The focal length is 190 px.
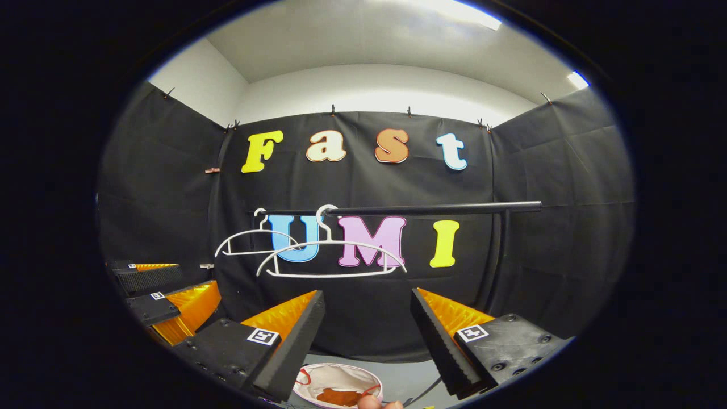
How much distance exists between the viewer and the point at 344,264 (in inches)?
36.09

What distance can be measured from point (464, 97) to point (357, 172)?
1.552m

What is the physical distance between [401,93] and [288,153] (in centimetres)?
113.8

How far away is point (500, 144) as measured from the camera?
1.009 meters

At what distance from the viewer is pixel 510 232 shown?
33.72 inches

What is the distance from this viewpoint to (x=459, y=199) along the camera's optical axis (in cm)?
100.2

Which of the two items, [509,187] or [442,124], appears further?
[442,124]

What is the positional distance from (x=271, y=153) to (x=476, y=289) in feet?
5.548

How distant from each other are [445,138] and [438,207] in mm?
1038

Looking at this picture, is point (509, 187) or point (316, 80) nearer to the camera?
point (509, 187)

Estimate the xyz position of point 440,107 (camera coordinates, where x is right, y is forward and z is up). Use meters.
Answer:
(0.648, 1.246, 1.006)

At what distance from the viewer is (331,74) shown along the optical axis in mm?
1274

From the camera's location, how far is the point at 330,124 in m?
1.062

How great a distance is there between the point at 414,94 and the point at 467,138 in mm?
697

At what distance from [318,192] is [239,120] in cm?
106.7

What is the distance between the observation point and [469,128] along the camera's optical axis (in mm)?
1097

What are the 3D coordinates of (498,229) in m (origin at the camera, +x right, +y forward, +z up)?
(0.851, 0.934, -0.147)

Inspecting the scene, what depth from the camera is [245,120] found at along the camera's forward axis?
41.91 inches

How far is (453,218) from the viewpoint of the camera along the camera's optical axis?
97.0 cm

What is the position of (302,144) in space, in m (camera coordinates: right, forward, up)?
(-0.403, 1.034, 0.463)

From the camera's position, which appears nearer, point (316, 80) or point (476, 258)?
point (476, 258)
